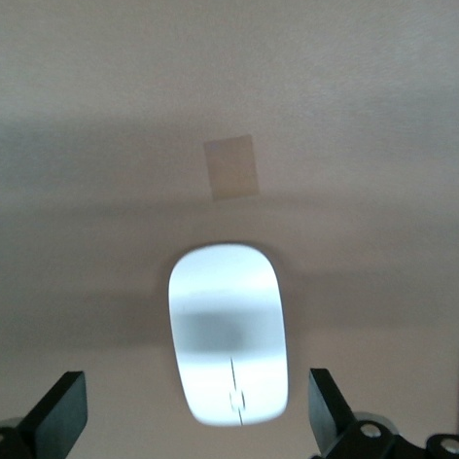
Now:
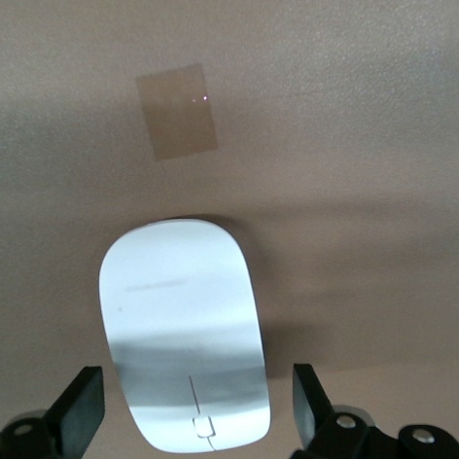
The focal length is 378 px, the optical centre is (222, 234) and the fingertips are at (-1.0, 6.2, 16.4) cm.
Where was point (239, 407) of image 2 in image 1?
[266, 384]
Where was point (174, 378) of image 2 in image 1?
[220, 361]
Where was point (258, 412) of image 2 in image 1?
[280, 391]
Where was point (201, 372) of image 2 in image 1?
[240, 357]
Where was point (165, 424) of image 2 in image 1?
[207, 396]
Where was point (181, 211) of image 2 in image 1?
[229, 237]
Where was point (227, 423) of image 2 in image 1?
[255, 398]
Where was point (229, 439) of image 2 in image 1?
[257, 412]
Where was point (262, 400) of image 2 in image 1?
[282, 377]
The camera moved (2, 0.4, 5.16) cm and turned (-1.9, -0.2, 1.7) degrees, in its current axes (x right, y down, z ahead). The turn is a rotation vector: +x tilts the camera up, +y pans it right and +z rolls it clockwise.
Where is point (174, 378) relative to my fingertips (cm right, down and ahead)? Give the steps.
In image 1: (220, 361)
Lens distortion: small
Without the rotation = (220, 361) rotated by (1.9, 0.2, -1.7) degrees = (225, 347)
Parallax in x = 225 - 174 = 51 px
Pixels from centre = 225 - 222 = 3 px
Depth = (focal length × move right - pixels from centre × move ahead) / parallax = (378 × 2 - 3 × 5.16) / 51 = (756 - 15.48) / 51 = 740.52 / 51 = 14.5 cm
Right of the camera = (x - centre x) × depth / focal length = (174 - 222) × 14.5 / 378 = -1.8 cm
Down from the camera = (y - centre y) × depth / focal length = (378 - 234) × 14.5 / 378 = 5.5 cm
From the fingertips = (right, down, depth) - fingertips = (-1.8, 5.5, 14.5) - (-1.0, 6.2, 16.4) = (-0.8, -0.7, -1.9) cm
Would closing now pinch that exact spot? yes
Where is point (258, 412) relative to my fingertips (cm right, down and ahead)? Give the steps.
In image 1: (280, 391)
Lens distortion: small
Without the rotation = (280, 391) rotated by (1.9, 0.2, -1.7) degrees = (285, 375)
Parallax in y = 375 - 412 = -37 px
Pixels from centre = 375 - 234 = 141 px
Depth = (focal length × move down - pixels from centre × move ahead) / parallax = (378 × 0.4 - 141 × 5.16) / (-37) = (151.2 - 727.56) / (-37) = -576.36 / (-37) = 15.6 cm
Right of the camera = (x - centre x) × depth / focal length = (258 - 222) × 15.6 / 378 = 1.5 cm
Down from the camera = (y - centre y) × depth / focal length = (412 - 234) × 15.6 / 378 = 7.3 cm
From the fingertips = (right, down, depth) - fingertips = (1.5, 7.3, 15.6) - (-1.0, 6.2, 16.4) = (2.5, 1.1, -0.8) cm
Would closing now pinch that exact spot? maybe
